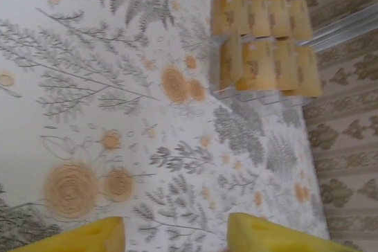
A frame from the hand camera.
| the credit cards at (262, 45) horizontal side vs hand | Right |
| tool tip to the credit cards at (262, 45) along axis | 338 millimetres |
